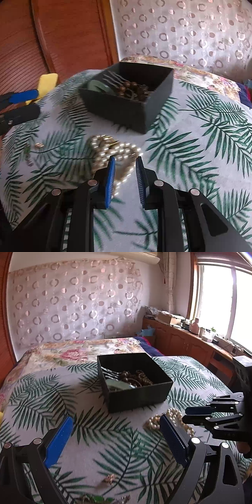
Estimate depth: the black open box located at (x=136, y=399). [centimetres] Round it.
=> approximately 21 centimetres
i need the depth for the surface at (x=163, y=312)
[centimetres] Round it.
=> approximately 165 centimetres
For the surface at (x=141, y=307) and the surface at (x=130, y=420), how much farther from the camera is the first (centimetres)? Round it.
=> approximately 178 centimetres
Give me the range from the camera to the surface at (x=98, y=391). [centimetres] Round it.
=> approximately 26 centimetres
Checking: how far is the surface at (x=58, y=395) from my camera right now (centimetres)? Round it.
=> approximately 23 centimetres
